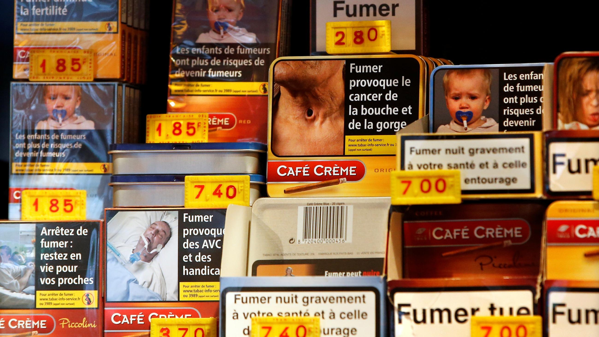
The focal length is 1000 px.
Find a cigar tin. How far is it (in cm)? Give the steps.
Position in the image: (187, 158)
Endpoints: (113, 159), (263, 158)
Size in pixels = sqrt((263 - 113)^2 + (159 - 158)^2) = 150 px
Actual size: about 9.7 cm
Distance from the camera = focal length * actual size / size in pixels = 1000 * 9.7 / 150 = 64.7 cm
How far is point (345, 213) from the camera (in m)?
0.567
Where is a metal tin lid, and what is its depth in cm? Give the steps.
Position in the image: (190, 146)
Endpoints: (110, 148), (265, 146)
Size in pixels = sqrt((265 - 110)^2 + (148 - 146)^2) = 155 px
Actual size: about 10.1 cm
Distance from the camera = focal length * actual size / size in pixels = 1000 * 10.1 / 155 = 65.2 cm
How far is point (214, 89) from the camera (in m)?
0.719
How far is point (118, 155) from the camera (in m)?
0.662
